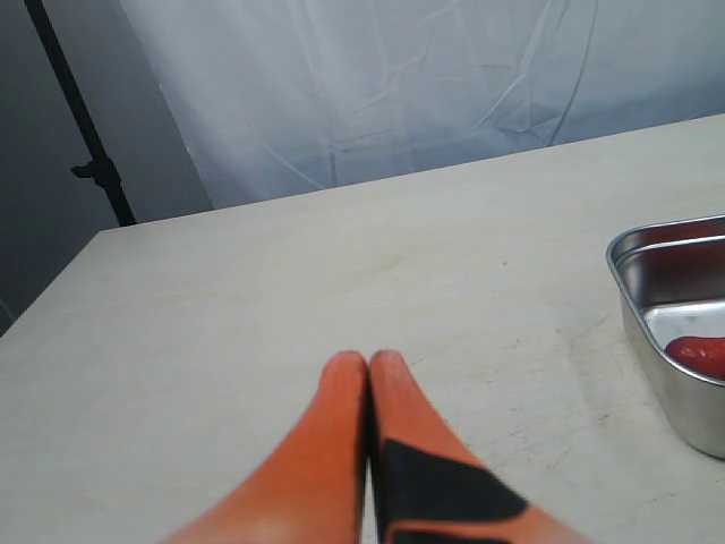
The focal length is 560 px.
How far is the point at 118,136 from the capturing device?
2.559ft

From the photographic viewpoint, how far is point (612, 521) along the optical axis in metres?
0.283

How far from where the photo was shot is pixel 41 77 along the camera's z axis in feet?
2.720

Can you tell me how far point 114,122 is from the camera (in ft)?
2.520

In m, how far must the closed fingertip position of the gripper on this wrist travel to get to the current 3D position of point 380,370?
0.017

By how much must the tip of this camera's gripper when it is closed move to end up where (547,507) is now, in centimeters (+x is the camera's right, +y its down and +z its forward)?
(9.6, 10.5, 17.6)

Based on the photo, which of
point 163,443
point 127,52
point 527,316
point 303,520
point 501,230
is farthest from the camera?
point 127,52

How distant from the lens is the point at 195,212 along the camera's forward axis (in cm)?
84.2

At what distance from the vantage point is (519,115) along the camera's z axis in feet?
2.389

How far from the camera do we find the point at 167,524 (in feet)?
1.103

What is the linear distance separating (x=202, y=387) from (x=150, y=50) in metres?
0.472

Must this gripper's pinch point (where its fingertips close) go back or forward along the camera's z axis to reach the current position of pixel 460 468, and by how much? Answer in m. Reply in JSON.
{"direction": "back", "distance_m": 0.046}

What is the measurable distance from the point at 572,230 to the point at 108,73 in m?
0.602

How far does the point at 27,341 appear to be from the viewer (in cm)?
55.2

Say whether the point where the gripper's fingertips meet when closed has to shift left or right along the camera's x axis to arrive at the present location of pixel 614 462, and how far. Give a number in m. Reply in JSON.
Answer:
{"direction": "right", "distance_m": 0.138}

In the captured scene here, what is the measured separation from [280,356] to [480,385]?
0.530ft

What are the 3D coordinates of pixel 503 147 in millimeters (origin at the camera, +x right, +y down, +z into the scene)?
(192, -133, 753)

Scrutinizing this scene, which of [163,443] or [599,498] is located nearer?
[599,498]

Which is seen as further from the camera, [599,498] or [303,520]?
[599,498]

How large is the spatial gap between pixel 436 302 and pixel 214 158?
1.491 feet

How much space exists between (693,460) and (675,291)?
128 mm

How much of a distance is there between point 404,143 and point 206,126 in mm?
271

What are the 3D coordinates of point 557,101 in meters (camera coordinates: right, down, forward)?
(0.251, -0.185, 0.717)

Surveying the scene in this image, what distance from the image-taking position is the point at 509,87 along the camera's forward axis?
71.0 cm

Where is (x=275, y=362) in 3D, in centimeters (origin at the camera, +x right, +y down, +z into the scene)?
(-6.8, 9.2, 44.3)

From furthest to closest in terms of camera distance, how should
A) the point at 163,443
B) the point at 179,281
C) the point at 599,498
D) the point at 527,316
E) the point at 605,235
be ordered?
the point at 179,281, the point at 605,235, the point at 527,316, the point at 163,443, the point at 599,498

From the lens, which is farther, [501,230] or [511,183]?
[511,183]
